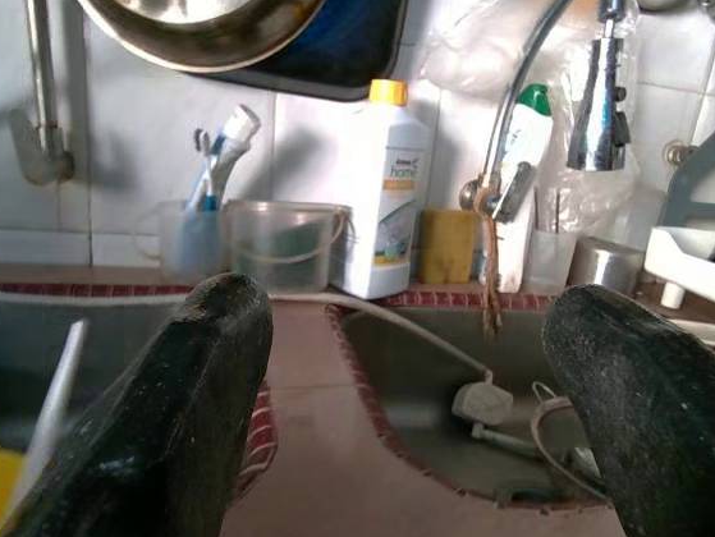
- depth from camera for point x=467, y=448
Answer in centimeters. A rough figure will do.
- 58 cm.
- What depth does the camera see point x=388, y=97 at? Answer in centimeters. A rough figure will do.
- 53 cm.
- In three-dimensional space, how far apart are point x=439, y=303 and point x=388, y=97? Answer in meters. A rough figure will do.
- 0.24 m.
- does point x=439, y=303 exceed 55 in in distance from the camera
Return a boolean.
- False
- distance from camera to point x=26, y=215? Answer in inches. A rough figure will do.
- 22 in.
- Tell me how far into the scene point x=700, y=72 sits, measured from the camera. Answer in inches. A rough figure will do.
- 27 in.
